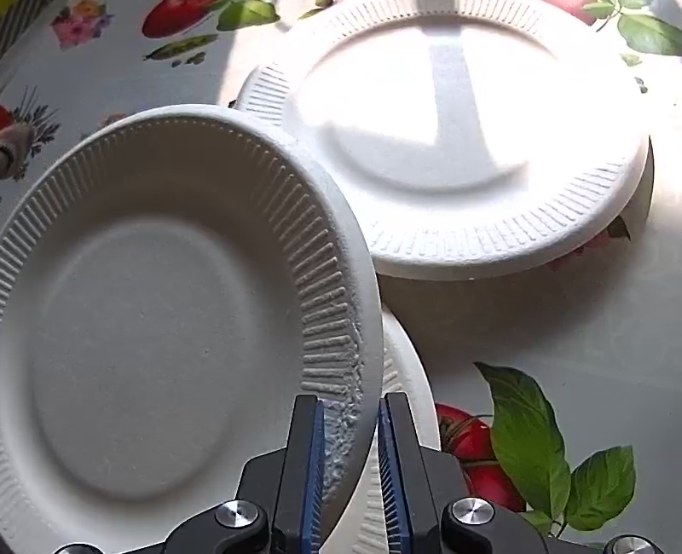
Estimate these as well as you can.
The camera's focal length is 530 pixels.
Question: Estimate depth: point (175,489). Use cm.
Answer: It's roughly 14.3 cm from the lens.

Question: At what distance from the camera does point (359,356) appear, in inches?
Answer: Its depth is about 5.1 in.

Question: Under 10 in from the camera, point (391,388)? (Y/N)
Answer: Y

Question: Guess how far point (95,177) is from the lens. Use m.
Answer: Roughly 0.182 m.

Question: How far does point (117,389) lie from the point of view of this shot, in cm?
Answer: Looks like 16.1 cm.

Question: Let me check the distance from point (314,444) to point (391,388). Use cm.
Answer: Somewhere around 5.8 cm.

